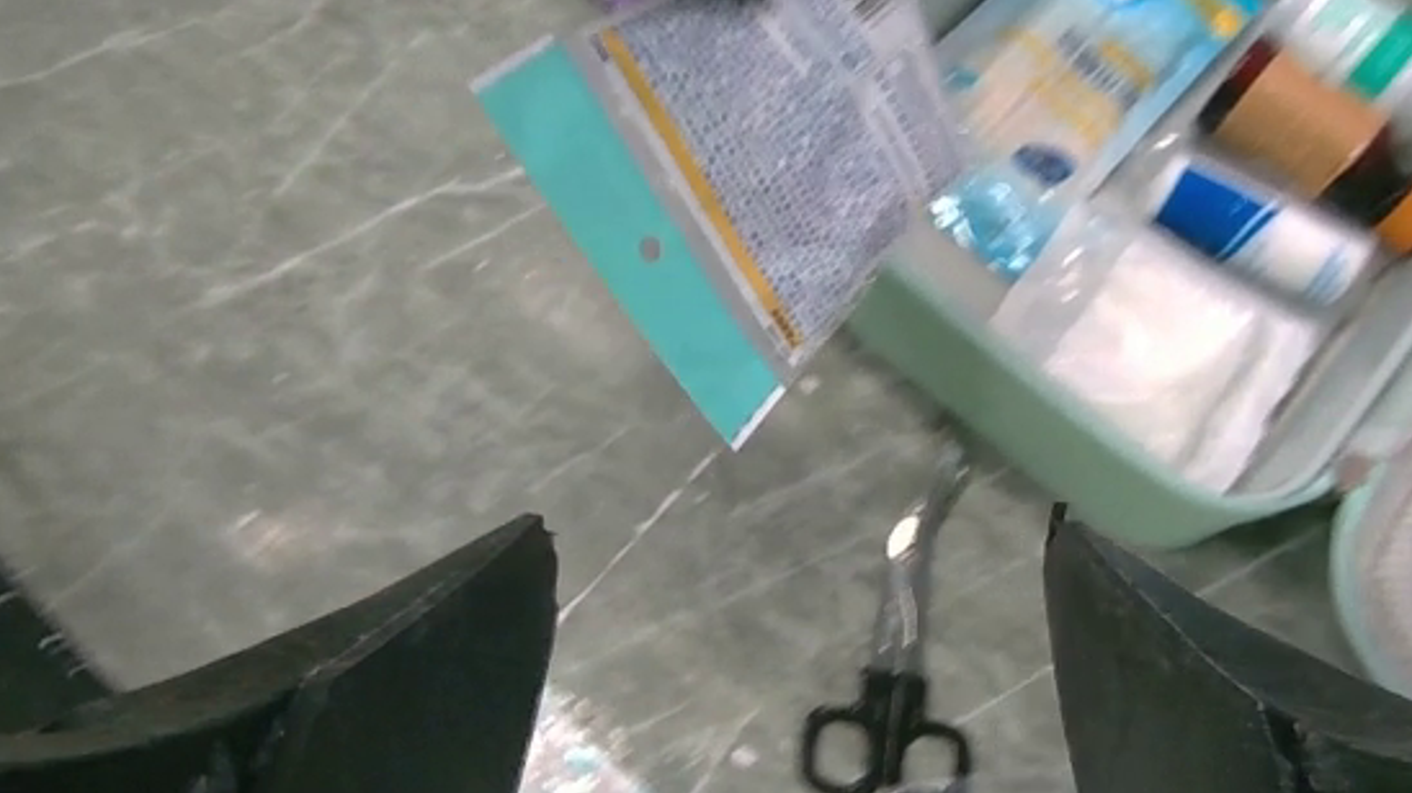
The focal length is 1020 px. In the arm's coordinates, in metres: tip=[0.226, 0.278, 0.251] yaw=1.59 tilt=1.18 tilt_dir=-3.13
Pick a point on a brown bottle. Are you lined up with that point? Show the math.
Brown bottle: at (1305, 127)
Spot straight below the gripper: (819, 661)
Gap right in the image ≈ 0.187 m
Gap up in the image ≈ 0.196 m
Image right, in the arm's axes = (cos(yaw), sin(yaw)) = (cos(1.59), sin(1.59)) = (-0.019, 1.000)
Image up, in the arm's axes = (-sin(yaw), cos(yaw)) = (-1.000, -0.019)
Move = gap right × image right + gap up × image up = 0.187 × (-0.019, 1.000) + 0.196 × (-1.000, -0.019) = (-0.200, 0.183) m
Goal = tip + move = (0.226, 0.278) + (-0.200, 0.183) = (0.026, 0.461) m
Length of the move = √((-0.200)² + 0.183²) = 0.271 m
Lined up (within 0.02 m)? 0.271 ≥ 0.02, so no
